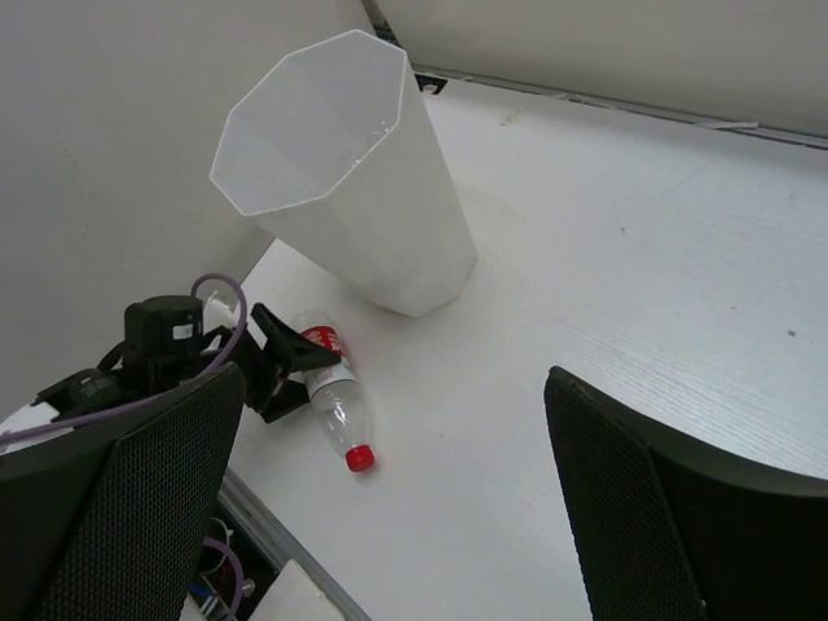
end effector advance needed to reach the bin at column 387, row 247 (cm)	29.9
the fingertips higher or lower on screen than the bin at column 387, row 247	lower
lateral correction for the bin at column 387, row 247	left
